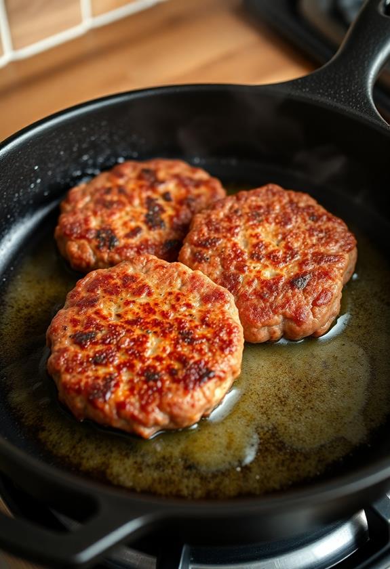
Input: Find the depth of the browned sausage patty at x=146, y=345.
[A] 47.0 centimeters
[B] 95.4 centimeters
Output: [A] 47.0 centimeters
Input: In the real world, how wide is the browned sausage patty at x=146, y=345?
[A] 14.2 centimeters
[B] 9.0 centimeters
[C] 3.6 centimeters
[D] 5.7 centimeters
Output: [B] 9.0 centimeters
